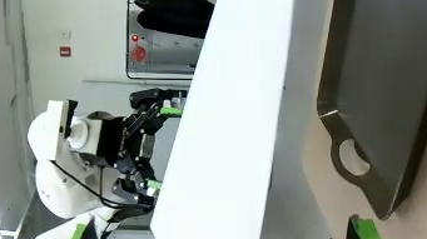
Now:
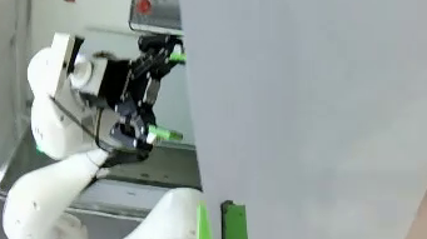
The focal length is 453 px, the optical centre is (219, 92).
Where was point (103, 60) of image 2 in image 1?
[98, 121]
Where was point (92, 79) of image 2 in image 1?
[89, 140]
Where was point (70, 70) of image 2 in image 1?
[67, 133]
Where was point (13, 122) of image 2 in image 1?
[23, 180]
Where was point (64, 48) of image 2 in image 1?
[59, 112]
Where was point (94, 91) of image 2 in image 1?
[92, 152]
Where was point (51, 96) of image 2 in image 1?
[52, 160]
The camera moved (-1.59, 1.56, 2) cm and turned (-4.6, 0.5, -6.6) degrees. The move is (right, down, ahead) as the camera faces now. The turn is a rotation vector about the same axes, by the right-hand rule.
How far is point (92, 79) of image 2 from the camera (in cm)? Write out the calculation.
In image 1: (89, 140)
Lens distortion: too large to triangulate
Depth by eye ≈ 56.6 cm
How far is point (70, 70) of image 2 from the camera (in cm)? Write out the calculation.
In image 1: (67, 133)
Lens distortion: too large to triangulate
Depth by eye ≈ 56.3 cm
